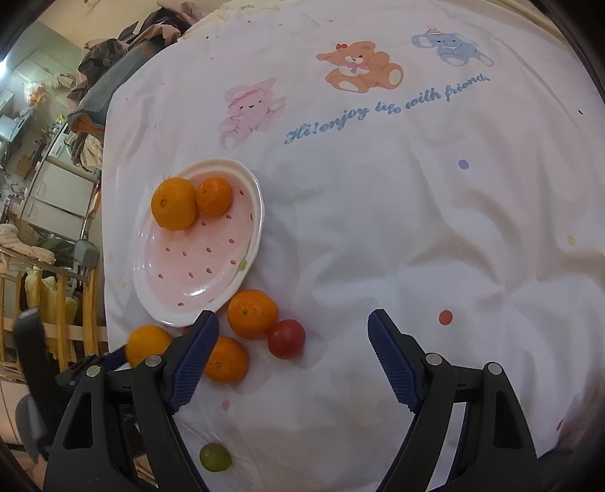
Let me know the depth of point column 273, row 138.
24.8 centimetres
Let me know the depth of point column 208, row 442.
16.8 centimetres
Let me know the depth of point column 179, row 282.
25.0 centimetres
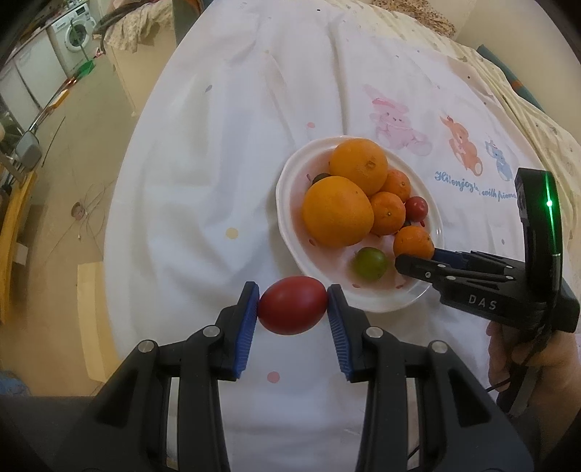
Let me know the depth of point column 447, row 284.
12.1 centimetres
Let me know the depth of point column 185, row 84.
22.4 centimetres
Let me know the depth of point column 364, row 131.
27.8 centimetres
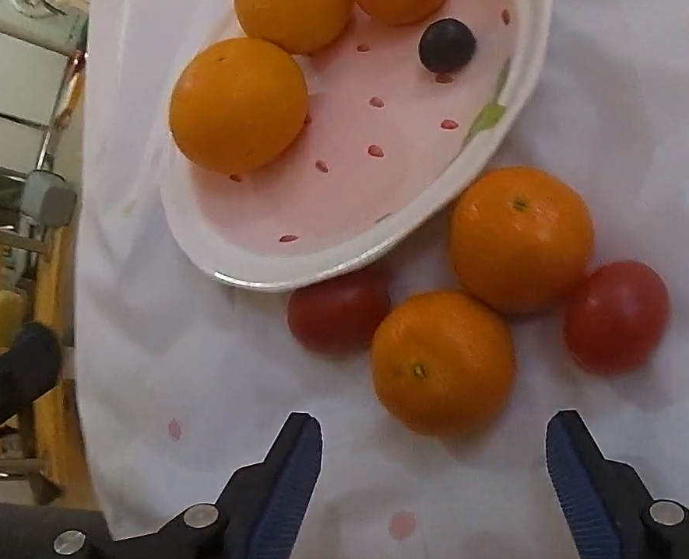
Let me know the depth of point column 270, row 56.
18.8 centimetres
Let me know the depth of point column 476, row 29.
17.1 centimetres
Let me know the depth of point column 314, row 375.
18.1 centimetres
